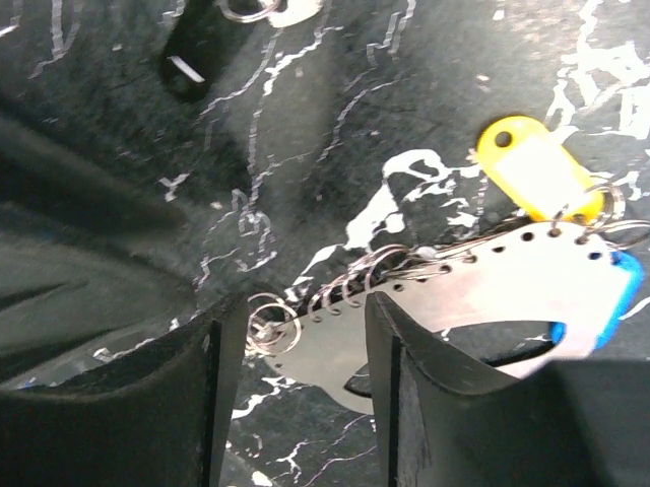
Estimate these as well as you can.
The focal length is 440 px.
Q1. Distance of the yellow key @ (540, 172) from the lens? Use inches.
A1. 6

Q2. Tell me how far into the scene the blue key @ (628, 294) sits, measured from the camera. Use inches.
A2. 6

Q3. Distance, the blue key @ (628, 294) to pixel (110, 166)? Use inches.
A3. 8

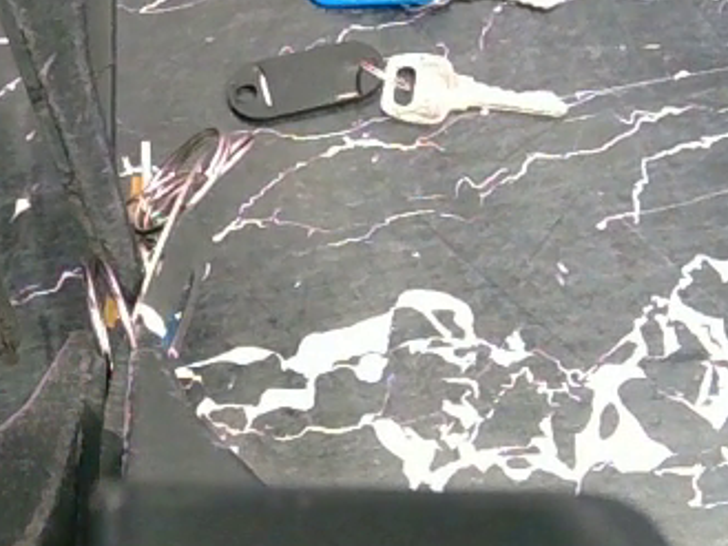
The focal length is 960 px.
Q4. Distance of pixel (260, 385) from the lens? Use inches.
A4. 10

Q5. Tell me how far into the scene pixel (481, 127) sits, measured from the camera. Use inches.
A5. 12

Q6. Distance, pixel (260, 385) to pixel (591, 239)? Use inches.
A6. 4

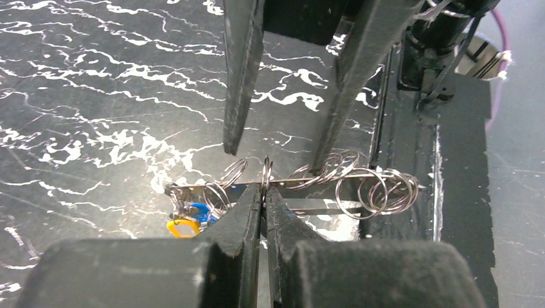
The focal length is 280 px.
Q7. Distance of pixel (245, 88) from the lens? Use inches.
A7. 5

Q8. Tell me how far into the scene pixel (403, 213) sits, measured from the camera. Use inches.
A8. 11

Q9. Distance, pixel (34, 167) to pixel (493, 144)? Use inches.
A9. 20

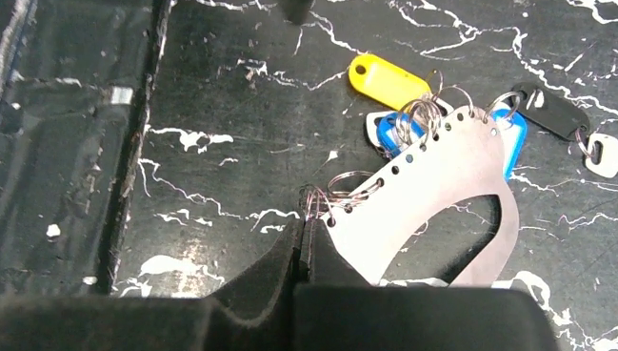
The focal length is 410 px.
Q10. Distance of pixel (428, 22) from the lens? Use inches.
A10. 9

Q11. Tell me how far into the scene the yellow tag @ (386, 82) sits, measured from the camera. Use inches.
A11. 9

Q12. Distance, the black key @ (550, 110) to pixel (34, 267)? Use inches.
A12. 11

